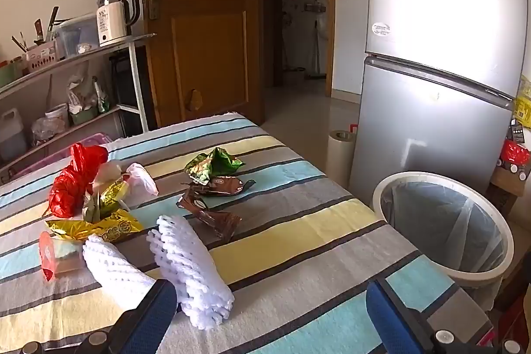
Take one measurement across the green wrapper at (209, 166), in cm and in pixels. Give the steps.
Actual size ≈ 5.8 cm
Opposite edges: (189, 175), (234, 156)
Size in pixels = √((234 - 189)² + (175 - 156)²) = 49 px
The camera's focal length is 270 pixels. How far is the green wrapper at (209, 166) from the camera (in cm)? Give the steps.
Depth = focal length × actual size / size in pixels = 270 × 5.8 / 49 = 32.0 cm
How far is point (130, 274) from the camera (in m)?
0.17
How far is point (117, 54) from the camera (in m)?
1.08
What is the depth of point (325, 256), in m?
0.23
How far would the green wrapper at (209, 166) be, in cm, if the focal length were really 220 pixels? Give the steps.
Depth = focal length × actual size / size in pixels = 220 × 5.8 / 49 = 26.0 cm
